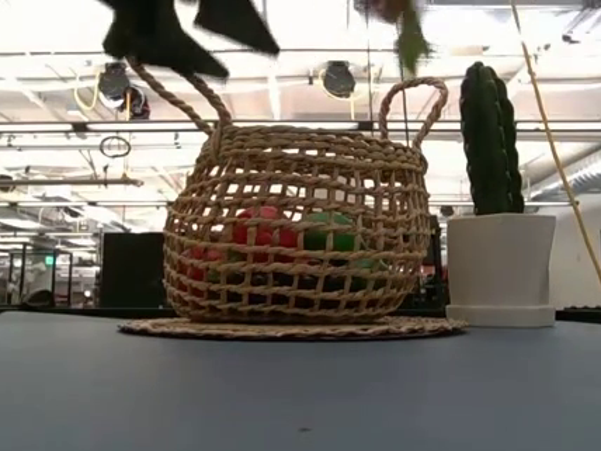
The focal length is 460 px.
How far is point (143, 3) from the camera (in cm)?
30.4
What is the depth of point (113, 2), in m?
0.316
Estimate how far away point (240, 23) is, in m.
0.311
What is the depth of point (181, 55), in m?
0.391
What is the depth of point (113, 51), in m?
0.386
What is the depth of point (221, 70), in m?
0.408
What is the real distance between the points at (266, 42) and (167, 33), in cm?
10.4
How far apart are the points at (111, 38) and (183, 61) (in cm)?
5.8
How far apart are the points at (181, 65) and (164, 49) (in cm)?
1.7
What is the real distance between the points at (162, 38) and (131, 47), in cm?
2.6
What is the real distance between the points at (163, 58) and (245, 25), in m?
0.102
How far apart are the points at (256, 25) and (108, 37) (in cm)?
13.9
